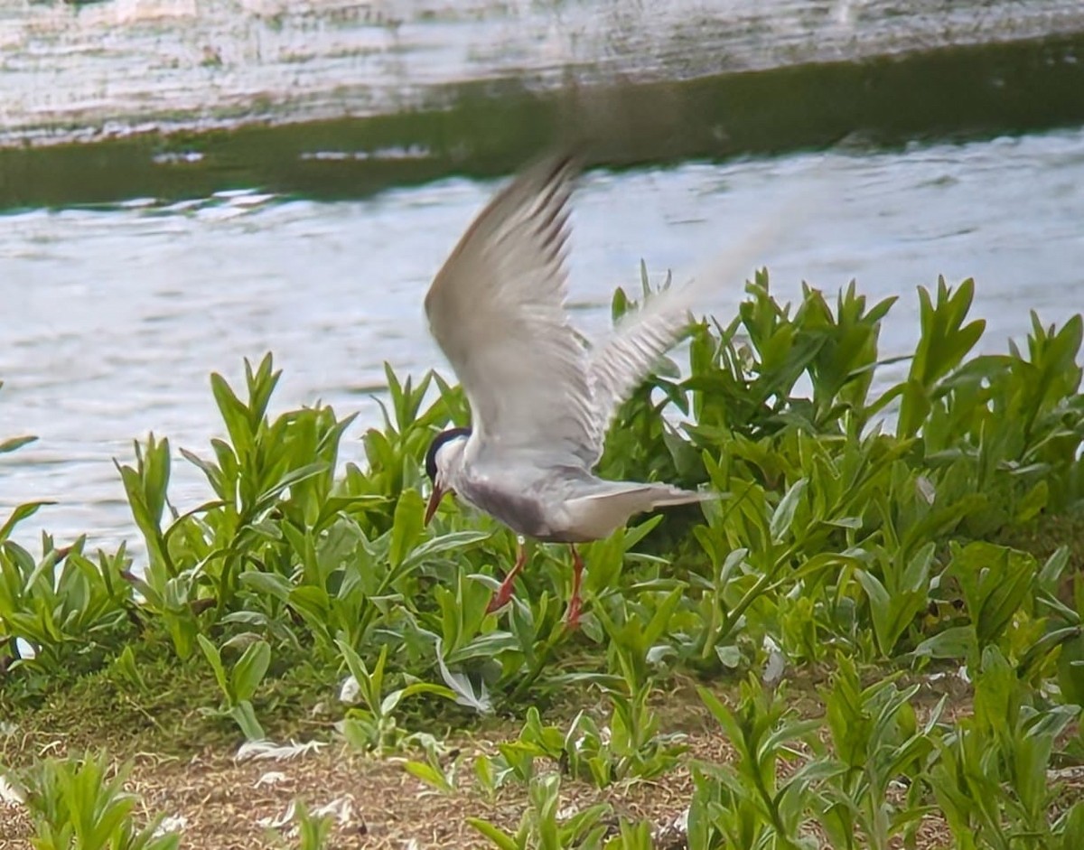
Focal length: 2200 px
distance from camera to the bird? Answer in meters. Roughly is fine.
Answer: Around 1.6 m.
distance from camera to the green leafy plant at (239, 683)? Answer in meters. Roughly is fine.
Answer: Around 1.8 m.
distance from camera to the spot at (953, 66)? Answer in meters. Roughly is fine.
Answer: Around 2.1 m.
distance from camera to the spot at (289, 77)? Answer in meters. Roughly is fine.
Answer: Around 2.1 m.
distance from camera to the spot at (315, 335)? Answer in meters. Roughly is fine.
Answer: Around 2.2 m.
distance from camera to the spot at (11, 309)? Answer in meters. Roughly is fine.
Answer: Around 2.1 m.
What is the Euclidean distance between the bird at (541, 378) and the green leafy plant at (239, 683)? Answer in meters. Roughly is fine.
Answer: Close to 0.4 m.
